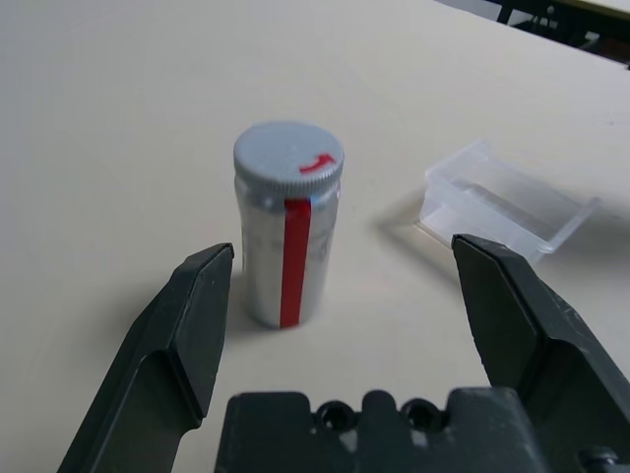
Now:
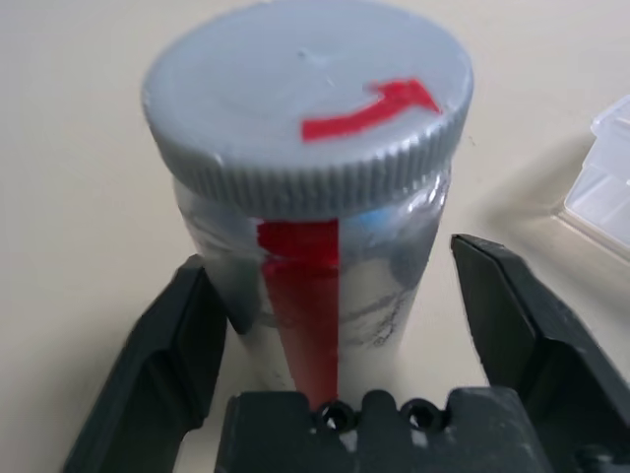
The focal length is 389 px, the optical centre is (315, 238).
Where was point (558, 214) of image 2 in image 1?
[417, 224]
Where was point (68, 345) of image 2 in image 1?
[123, 290]
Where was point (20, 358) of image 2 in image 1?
[92, 297]
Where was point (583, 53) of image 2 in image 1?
[441, 131]
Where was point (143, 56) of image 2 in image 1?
[139, 108]
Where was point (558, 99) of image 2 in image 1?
[423, 158]
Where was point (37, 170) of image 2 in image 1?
[74, 185]
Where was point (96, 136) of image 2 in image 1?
[115, 164]
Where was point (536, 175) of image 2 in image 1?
[406, 202]
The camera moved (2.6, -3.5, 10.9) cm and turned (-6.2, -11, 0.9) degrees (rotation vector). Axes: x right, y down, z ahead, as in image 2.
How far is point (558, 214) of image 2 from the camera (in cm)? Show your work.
In image 1: (417, 224)
Lens distortion: small
Corrected for the turn = (417, 224) rotated by (6.2, 11, -0.9) degrees = (503, 176)
Parallax in x = 503 - 558 = -55 px
Pixels from centre = 503 - 315 = 188 px
Depth = (focal length * move right - pixels from centre * move ahead) / parallax = (389 * 2.6 - 188 * 10.9) / (-55) = (1011.4 - 2049.2) / (-55) = -1037.8 / (-55) = 18.9 cm
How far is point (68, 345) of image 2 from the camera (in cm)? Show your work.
In image 1: (123, 290)
Lens distortion: small
Corrected for the turn = (123, 290) rotated by (6.2, 11, -0.9) degrees = (210, 248)
Parallax in x = 210 - 68 = 142 px
Pixels from centre = 210 - 315 = -105 px
Depth = (focal length * move right - pixels from centre * move ahead) / parallax = (389 * 2.6 - (-105) * 10.9) / 142 = (1011.4 - (-1144.5)) / 142 = 2155.9 / 142 = 15.2 cm
